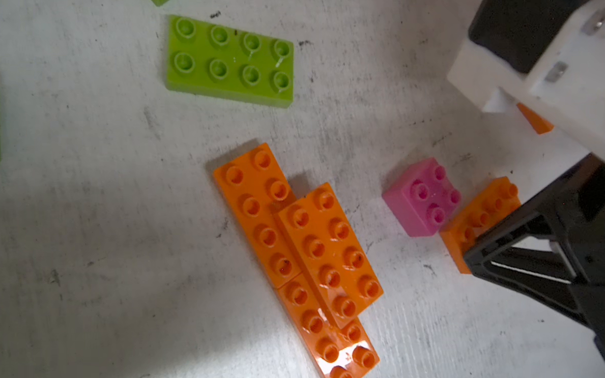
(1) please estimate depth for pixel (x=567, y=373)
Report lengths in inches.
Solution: 9.7
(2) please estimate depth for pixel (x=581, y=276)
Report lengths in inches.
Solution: 5.6
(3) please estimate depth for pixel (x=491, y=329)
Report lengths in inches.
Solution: 8.8
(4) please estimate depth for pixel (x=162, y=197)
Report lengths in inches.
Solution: 6.3
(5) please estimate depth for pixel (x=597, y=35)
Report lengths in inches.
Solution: 5.3
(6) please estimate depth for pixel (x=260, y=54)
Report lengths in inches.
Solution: 7.0
